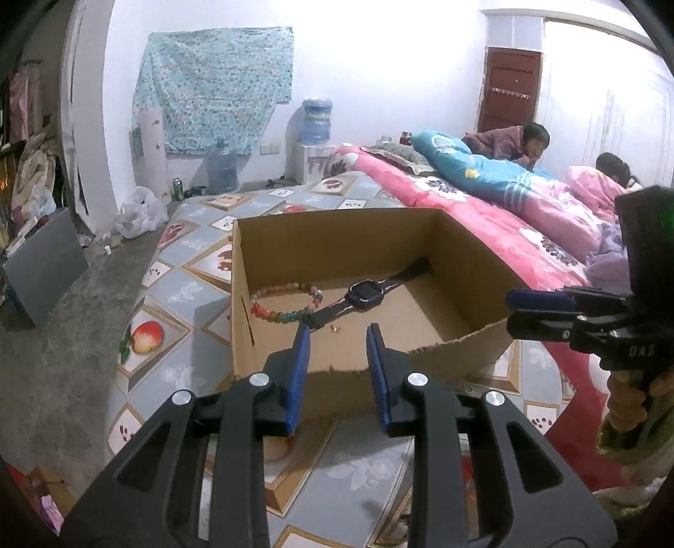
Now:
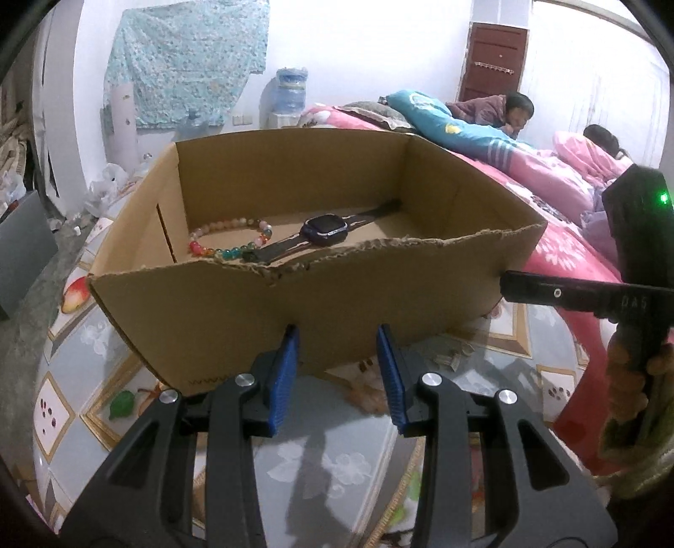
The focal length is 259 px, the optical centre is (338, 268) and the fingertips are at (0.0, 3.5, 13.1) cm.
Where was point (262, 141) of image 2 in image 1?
[312, 220]
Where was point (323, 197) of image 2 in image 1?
[361, 266]
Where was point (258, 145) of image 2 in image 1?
[309, 224]
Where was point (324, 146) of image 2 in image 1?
[364, 227]
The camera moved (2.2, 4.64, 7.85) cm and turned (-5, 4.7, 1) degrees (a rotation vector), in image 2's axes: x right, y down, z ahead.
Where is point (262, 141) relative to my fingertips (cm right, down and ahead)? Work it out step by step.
Match in image 1: (312, 220)
Lens distortion: too large to triangulate
Estimated depth ≈ 24.6 cm
Right of the camera ≈ -8.2 cm
Down from the camera ≈ -13.6 cm
From the fingertips = (right, down, depth) - fingertips = (-8.2, -13.6, 24.6) - (0.0, 3.5, 13.1) = (-8.2, -17.1, 11.5) cm
Is that point where the fingertips would close? no
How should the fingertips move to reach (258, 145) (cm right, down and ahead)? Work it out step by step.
Match in image 1: (309, 224)
Lens distortion: too large to triangulate
Estimated depth ≈ 24.8 cm
Right of the camera ≈ -8.6 cm
Down from the camera ≈ -13.2 cm
From the fingertips = (right, down, depth) - fingertips = (-8.6, -13.2, 24.8) - (0.0, 3.5, 13.1) = (-8.6, -16.7, 11.7) cm
Is that point where the fingertips would close? no
